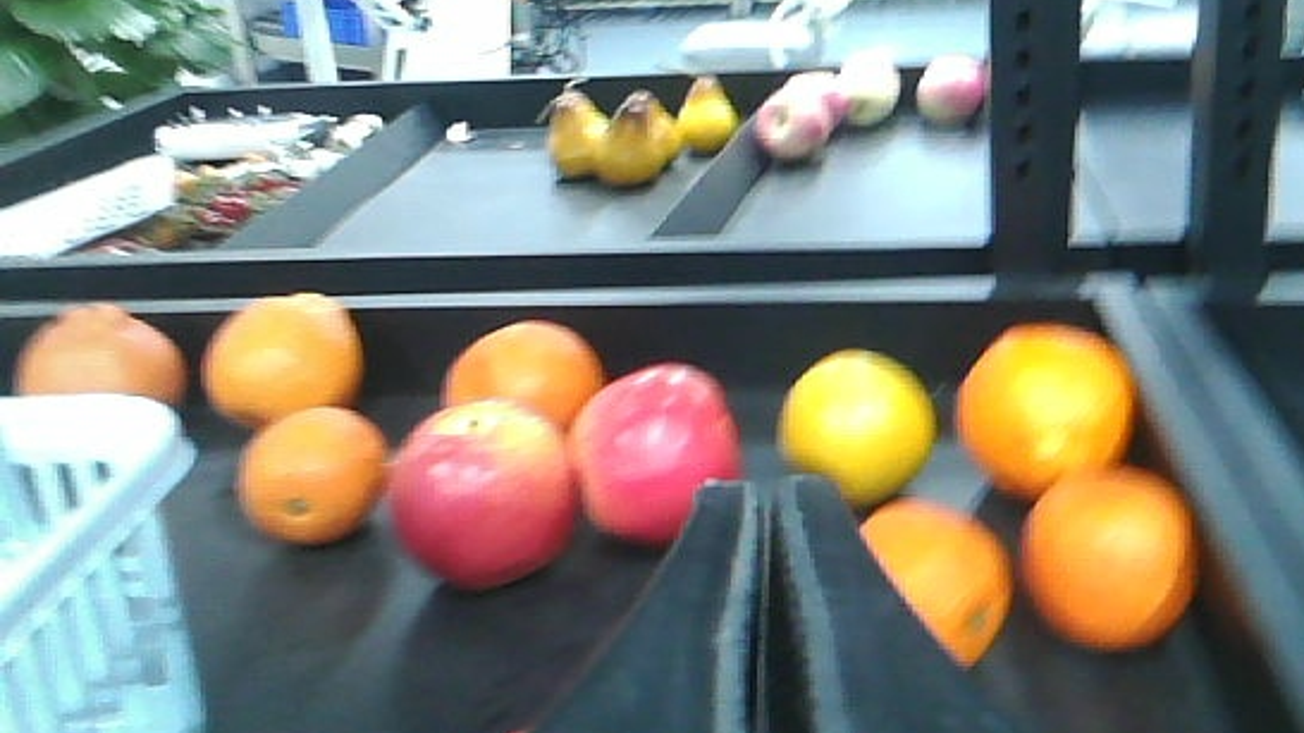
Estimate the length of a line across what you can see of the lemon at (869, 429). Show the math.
Physical size ~ 8.4 cm
Endpoints: (793, 382), (923, 463)
Apparent size = sqrt((923 - 793)**2 + (463 - 382)**2) = 153 px
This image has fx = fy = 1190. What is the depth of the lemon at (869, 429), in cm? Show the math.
Distance = focal length * physical size / apparent size = 1190 * 8.4 / 153 = 65.3 cm
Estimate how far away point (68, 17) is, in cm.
215.0
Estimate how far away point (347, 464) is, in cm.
65.5
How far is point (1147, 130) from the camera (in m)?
1.38
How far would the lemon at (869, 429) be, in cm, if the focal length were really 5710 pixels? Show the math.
Distance = focal length * physical size / apparent size = 5710 * 8.4 / 153 = 313.5 cm
